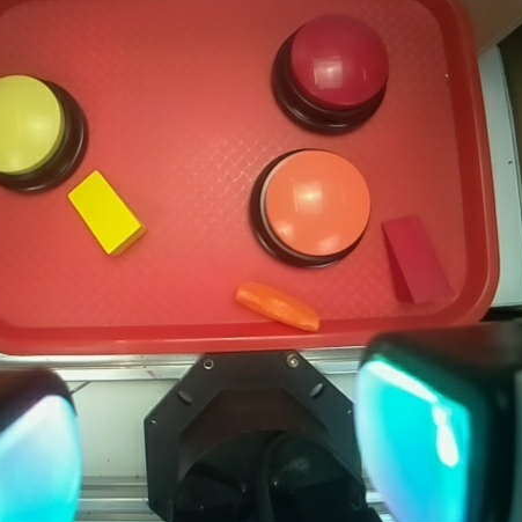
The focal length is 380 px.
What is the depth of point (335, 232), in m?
0.27
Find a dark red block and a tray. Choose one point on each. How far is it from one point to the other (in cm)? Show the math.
Dark red block: at (417, 259), depth ≈ 29.0 cm
Tray: at (206, 75), depth ≈ 30.7 cm
Gap in the image plane ≈ 22.1 cm
Depth gap = 30.7 − 29.0 = 1.7 cm
Total distance = √(gap in the image plane² + depth gap²) = √(22.1² + 1.7²) = 22.2 cm
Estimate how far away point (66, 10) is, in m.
0.31
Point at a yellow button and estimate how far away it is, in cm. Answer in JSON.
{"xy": [14, 124], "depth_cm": 26.9}
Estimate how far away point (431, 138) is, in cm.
30.8
